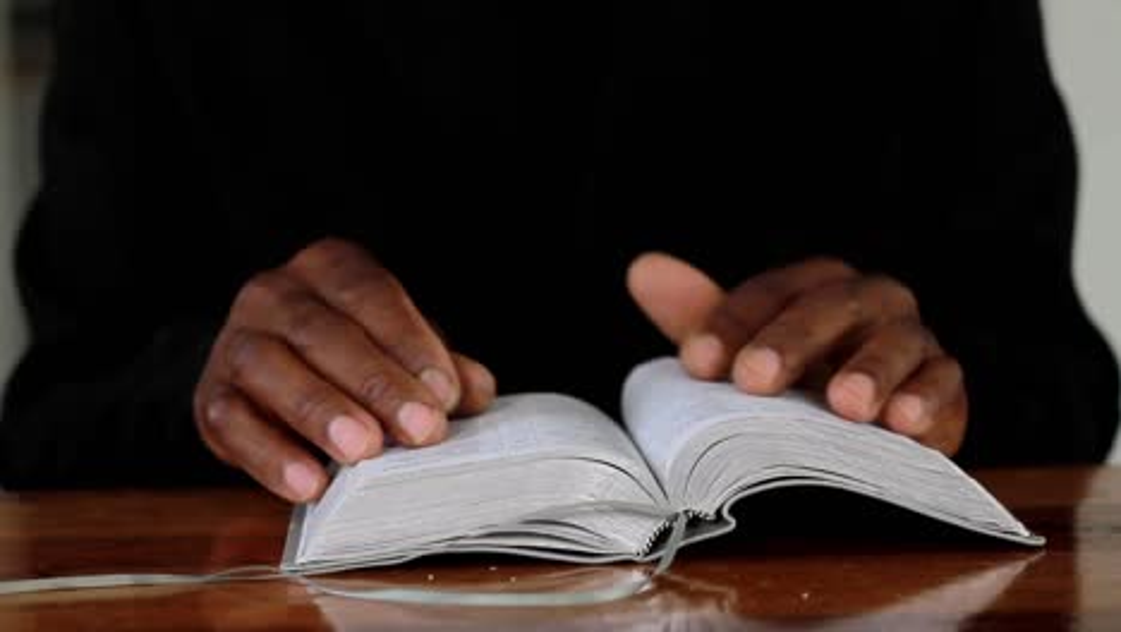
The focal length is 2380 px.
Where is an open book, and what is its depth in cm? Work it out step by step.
Position in the image: (621, 475)
Endpoints: (298, 511), (966, 475)
Span in the image = sqrt((966 - 298)**2 + (511 - 475)**2) = 669 px
Real span ~ 21.5 cm
Distance = focal length * real span / span in the image = 2380 * 21.5 / 669 = 76.5 cm
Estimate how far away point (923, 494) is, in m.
0.762
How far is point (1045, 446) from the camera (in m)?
1.062
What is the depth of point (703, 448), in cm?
77.4
